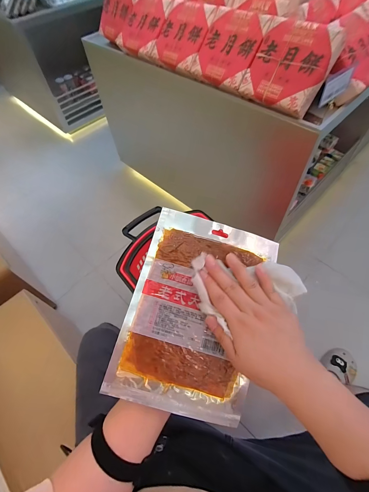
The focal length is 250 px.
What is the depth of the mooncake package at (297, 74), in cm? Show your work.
Edge pixels: (334, 22), (288, 115)
Actual size ≈ 27.0 cm
Size in the image = sqrt((334 - 288)^2 + (115 - 22)^2) = 104 px
Distance from the camera = focal length * actual size / size in the image = 250 * 27.0 / 104 = 64.9 cm
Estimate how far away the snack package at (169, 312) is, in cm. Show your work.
Edge pixels: (220, 223), (167, 412)
Actual size ≈ 26.1 cm
Size in the image = sqrt((220 - 167)^2 + (412 - 223)^2) = 196 px
Distance from the camera = focal length * actual size / size in the image = 250 * 26.1 / 196 = 33.3 cm
